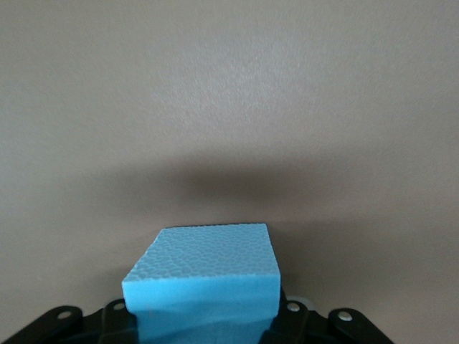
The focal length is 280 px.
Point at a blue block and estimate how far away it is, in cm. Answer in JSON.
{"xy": [203, 286], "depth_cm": 10.4}
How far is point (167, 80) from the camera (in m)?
0.142
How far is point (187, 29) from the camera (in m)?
0.138
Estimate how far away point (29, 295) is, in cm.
16.1
